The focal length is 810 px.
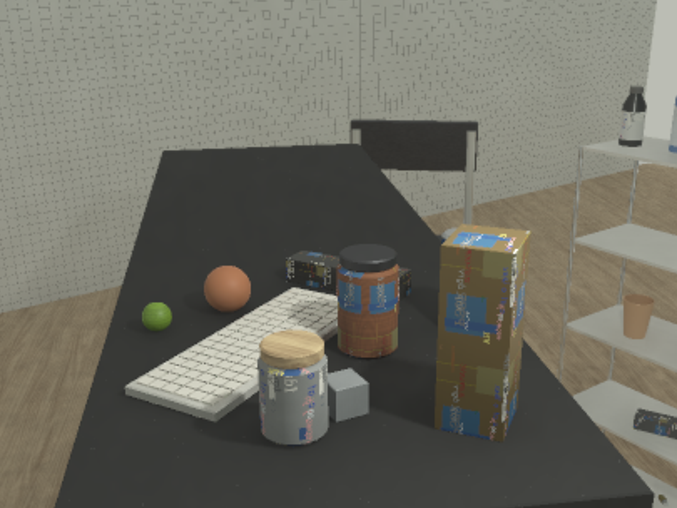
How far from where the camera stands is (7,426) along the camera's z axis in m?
2.50

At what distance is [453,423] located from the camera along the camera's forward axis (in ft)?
2.78

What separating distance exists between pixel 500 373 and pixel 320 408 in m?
0.18

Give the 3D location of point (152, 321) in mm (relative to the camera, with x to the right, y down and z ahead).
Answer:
(-248, 91, 1085)

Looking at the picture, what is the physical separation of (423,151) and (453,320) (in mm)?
1945

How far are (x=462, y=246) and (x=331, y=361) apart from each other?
0.30 m

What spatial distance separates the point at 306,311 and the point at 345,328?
0.12m

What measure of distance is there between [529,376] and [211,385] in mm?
376

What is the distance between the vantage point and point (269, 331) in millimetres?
1067

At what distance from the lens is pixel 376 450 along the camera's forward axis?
82.0 centimetres

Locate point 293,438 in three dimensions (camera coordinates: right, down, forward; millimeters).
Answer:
(-46, 188, 818)

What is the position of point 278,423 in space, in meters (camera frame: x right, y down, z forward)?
(-0.061, 0.172, 0.816)

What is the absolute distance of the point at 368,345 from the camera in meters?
1.00

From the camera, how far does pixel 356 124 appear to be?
2712 mm

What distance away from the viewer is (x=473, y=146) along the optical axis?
2664mm

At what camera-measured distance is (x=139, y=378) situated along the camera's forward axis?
0.94 m

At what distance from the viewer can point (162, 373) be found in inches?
37.41
